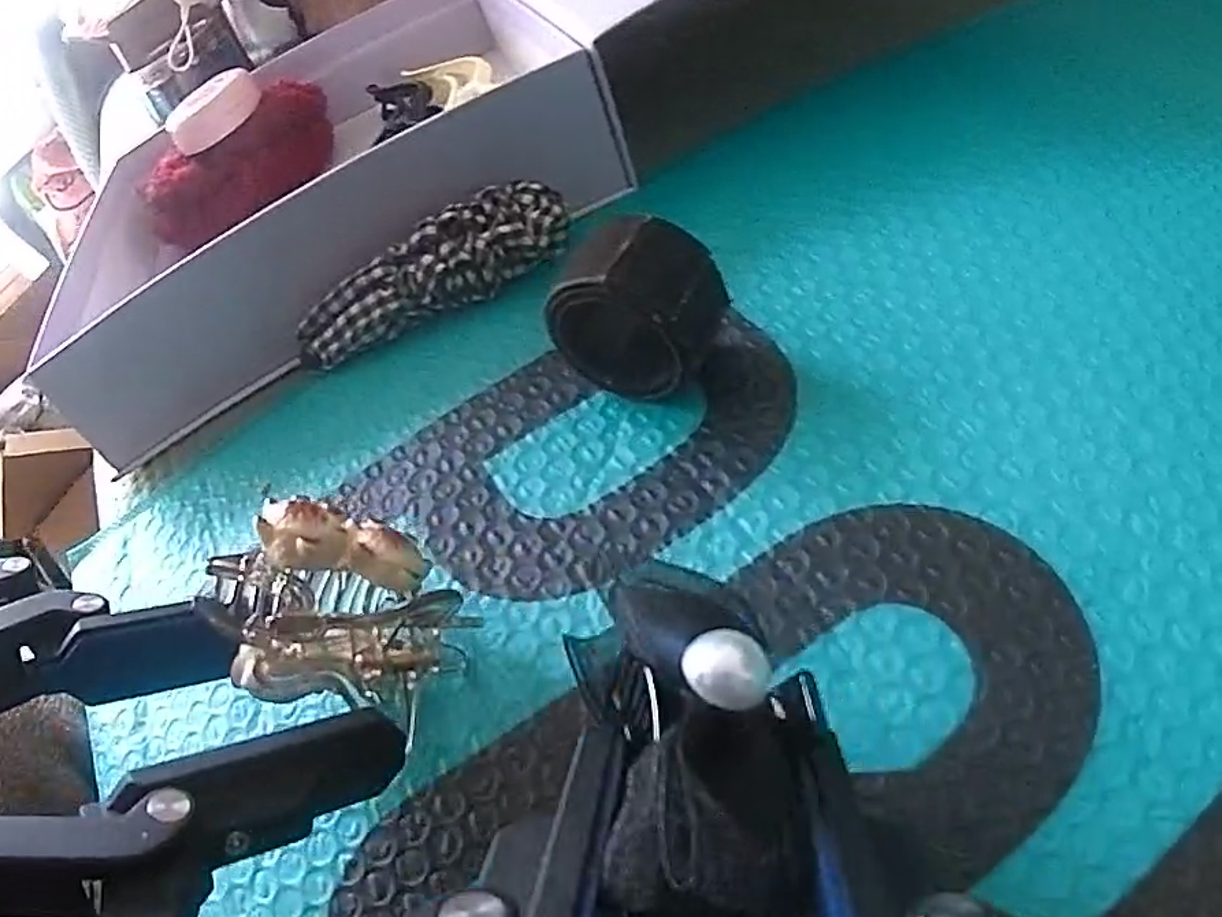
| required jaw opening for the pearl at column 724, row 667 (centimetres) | 1.0 |
